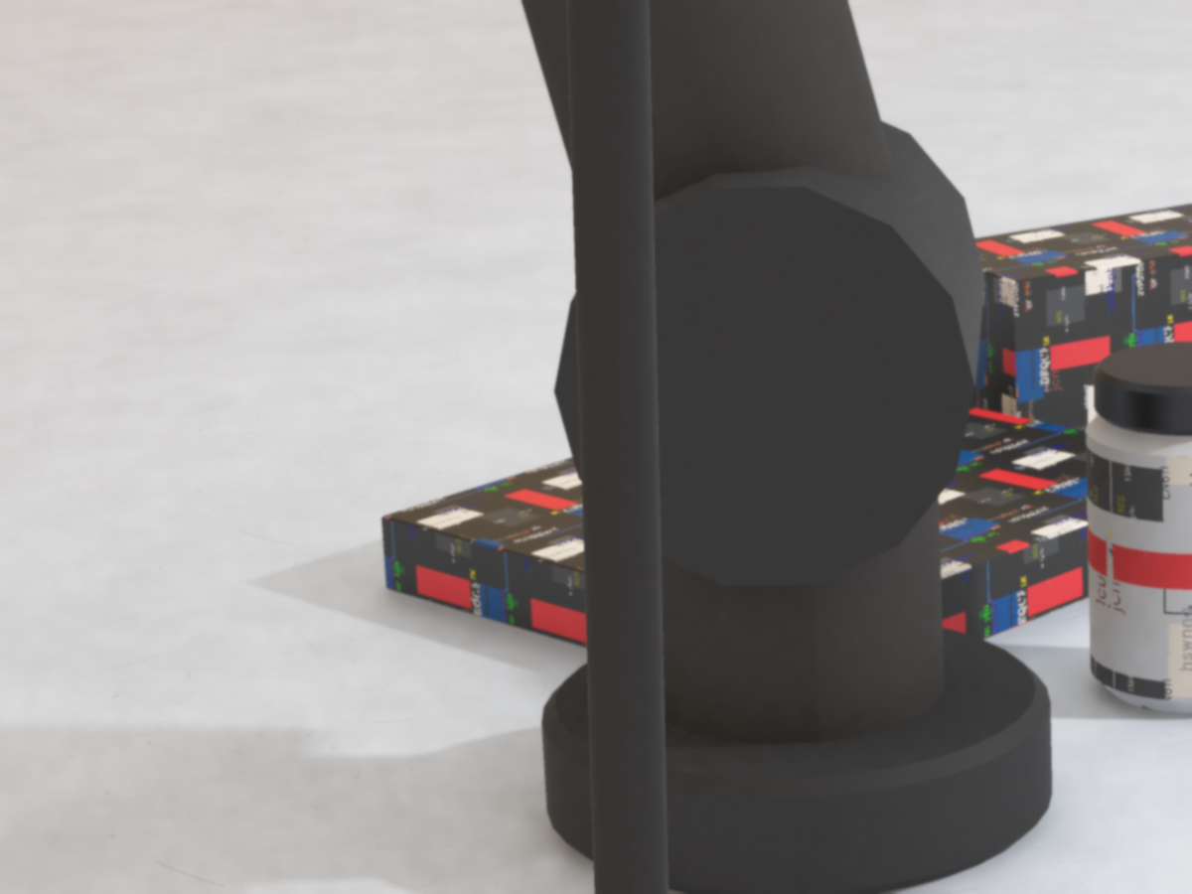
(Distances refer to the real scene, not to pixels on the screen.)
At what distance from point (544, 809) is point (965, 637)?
0.437ft

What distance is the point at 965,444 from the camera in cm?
133.5

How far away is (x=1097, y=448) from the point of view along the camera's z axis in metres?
1.132

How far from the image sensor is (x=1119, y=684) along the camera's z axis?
1144 mm

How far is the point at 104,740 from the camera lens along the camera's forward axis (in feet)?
3.831

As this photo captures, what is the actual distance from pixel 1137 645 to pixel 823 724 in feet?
0.472

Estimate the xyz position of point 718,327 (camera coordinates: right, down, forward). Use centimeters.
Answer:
(3.2, -3.1, 98.5)

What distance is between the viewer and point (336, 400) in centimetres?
154.0

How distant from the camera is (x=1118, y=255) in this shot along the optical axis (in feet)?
4.564

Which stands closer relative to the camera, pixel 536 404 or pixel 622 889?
pixel 622 889

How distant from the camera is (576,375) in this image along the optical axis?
0.994m

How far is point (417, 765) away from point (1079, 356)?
361mm

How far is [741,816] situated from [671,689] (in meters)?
0.054

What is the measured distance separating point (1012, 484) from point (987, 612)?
0.279ft

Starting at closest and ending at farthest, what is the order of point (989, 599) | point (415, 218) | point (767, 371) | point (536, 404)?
point (767, 371), point (989, 599), point (536, 404), point (415, 218)

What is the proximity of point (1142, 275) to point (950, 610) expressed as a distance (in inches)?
9.21

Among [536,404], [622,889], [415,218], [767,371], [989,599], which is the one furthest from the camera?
[415,218]

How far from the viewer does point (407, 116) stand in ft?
6.956

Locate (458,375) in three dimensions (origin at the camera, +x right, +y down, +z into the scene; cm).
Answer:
(-5.7, -2.9, 156.8)

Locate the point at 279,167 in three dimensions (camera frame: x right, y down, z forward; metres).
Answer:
(-0.167, -0.147, 2.003)

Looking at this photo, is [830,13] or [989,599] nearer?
[830,13]

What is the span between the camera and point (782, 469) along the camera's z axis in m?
0.994

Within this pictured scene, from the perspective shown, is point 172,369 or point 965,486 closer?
point 965,486
